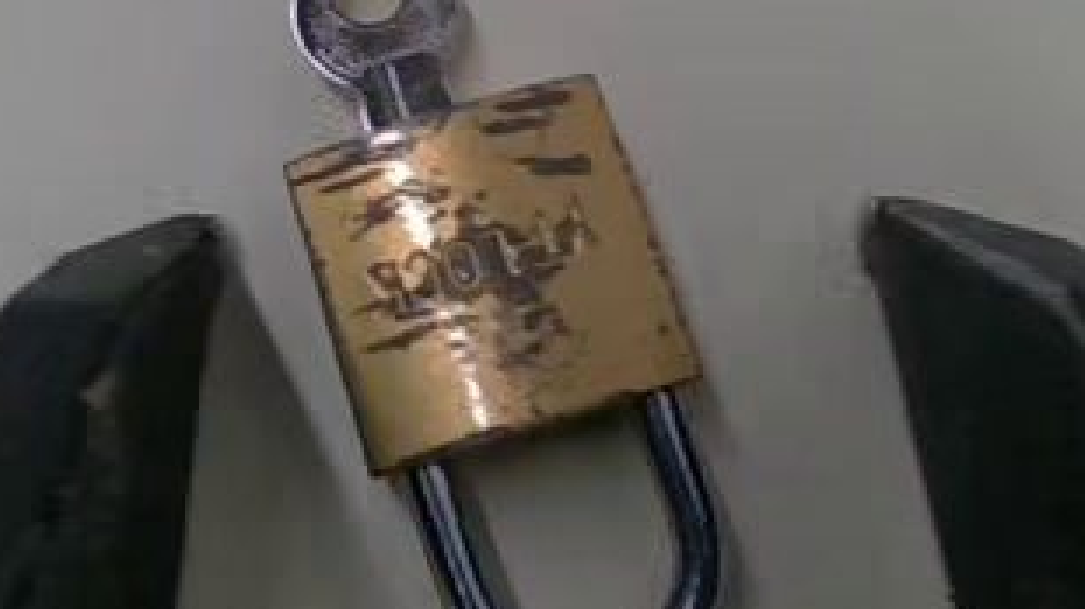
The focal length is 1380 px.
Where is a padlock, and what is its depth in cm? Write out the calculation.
Location: (481, 243)
Endpoints: (341, 366), (663, 259)
Span in the image = sqrt((663 - 341)**2 + (366 - 259)**2) = 339 px
Actual span ~ 2.5 cm
Depth = focal length * actual span / span in the image = 1380 * 2.5 / 339 = 10.2 cm
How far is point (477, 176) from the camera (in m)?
0.101
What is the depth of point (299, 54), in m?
0.114
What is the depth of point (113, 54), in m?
0.116
